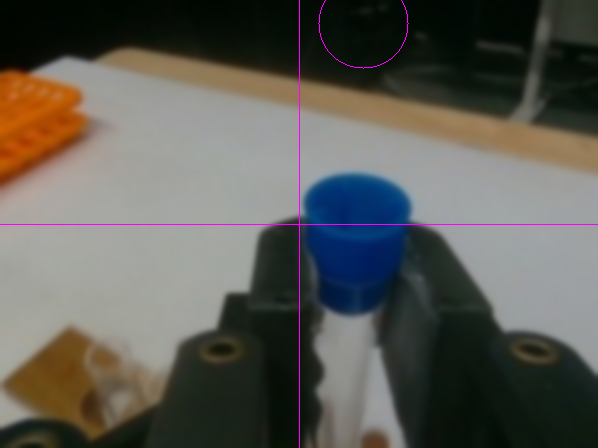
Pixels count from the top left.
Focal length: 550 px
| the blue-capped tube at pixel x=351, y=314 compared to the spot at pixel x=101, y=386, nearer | The blue-capped tube at pixel x=351, y=314. |
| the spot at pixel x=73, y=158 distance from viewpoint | 51.4cm. |
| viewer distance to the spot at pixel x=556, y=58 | 205.7cm. |
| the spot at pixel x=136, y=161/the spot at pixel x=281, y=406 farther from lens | The spot at pixel x=136, y=161. |
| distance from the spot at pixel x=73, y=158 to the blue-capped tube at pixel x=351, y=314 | 48.3cm. |
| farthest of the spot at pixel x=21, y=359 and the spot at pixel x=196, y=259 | The spot at pixel x=196, y=259. |
